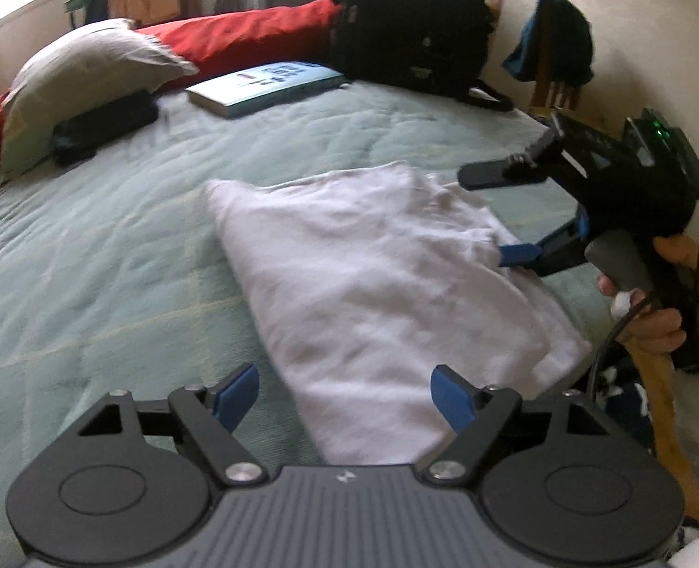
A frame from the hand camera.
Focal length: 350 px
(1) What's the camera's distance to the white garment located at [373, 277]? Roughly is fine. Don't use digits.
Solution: twenty-two centimetres
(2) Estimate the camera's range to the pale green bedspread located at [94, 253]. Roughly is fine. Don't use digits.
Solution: twenty-seven centimetres
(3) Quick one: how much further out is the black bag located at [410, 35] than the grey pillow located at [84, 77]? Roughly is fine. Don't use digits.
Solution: sixteen centimetres
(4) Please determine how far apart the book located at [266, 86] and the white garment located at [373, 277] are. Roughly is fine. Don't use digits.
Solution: fifty centimetres
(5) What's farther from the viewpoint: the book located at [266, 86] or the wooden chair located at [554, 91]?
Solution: the wooden chair
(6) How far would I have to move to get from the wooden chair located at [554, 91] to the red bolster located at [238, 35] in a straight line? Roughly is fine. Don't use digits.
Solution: one hundred eighteen centimetres
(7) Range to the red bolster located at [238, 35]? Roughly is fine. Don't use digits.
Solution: sixty-seven centimetres
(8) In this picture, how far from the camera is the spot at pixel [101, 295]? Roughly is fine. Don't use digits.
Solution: twenty-four centimetres
